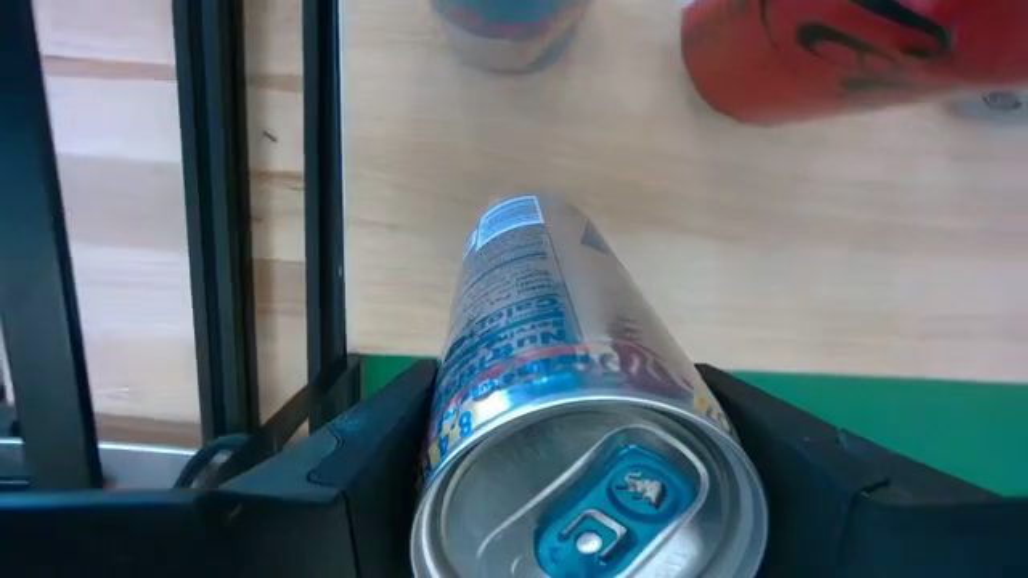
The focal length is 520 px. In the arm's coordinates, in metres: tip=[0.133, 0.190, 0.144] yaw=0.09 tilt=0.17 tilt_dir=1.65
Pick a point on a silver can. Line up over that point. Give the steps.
Silver can: at (595, 482)
Going straight down, the gripper lands at: (566, 385)
Offset right in the image: about 0.000 m
Offset up in the image: about -0.001 m
Image right, in the arm's axes = (cos(yaw), sin(yaw)) = (cos(0.09), sin(0.09)) = (0.996, 0.090)
Image up, in the arm's axes = (-sin(yaw), cos(yaw)) = (-0.090, 0.996)
Move = offset right * image right + offset up * image up = 0.000 * (0.996, 0.090) + (-0.001) * (-0.090, 0.996) = (0.000, -0.001) m
Goal = tip + move = (0.133, 0.190) + (0.000, -0.001) = (0.133, 0.189) m
Distance to move = sqrt(0.000^2 + (-0.001)^2) = 0.001 m
Already lined up (within 0.02 m)? 0.001 < 0.02, so yes
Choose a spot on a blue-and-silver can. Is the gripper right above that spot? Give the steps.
Blue-and-silver can: at (508, 34)
Going straight down, the gripper lands at: (566, 385)
Offset right in the image: about -0.014 m
Offset up in the image: about 0.099 m
Image right, in the arm's axes = (cos(yaw), sin(yaw)) = (cos(0.09), sin(0.09)) = (0.996, 0.090)
Image up, in the arm's axes = (-sin(yaw), cos(yaw)) = (-0.090, 0.996)
Move = offset right * image right + offset up * image up = -0.014 * (0.996, 0.090) + 0.099 * (-0.090, 0.996) = (-0.023, 0.097) m
Goal = tip + move = (0.133, 0.190) + (-0.023, 0.097) = (0.110, 0.287) m
Distance to move = sqrt((-0.023)^2 + 0.097^2) = 0.100 m
Lined up (within 0.02 m)? 0.100 >= 0.02, so no
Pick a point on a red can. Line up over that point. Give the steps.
Red can: at (791, 58)
Going straight down, the gripper lands at: (566, 385)
Offset right in the image: about 0.055 m
Offset up in the image: about 0.072 m
Image right, in the arm's axes = (cos(yaw), sin(yaw)) = (cos(0.09), sin(0.09)) = (0.996, 0.090)
Image up, in the arm's axes = (-sin(yaw), cos(yaw)) = (-0.090, 0.996)
Move = offset right * image right + offset up * image up = 0.055 * (0.996, 0.090) + 0.072 * (-0.090, 0.996) = (0.048, 0.077) m
Goal = tip + move = (0.133, 0.190) + (0.048, 0.077) = (0.181, 0.267) m
Distance to move = sqrt(0.048^2 + 0.077^2) = 0.091 m
Already lined up (within 0.02 m)? 0.091 >= 0.02, so no
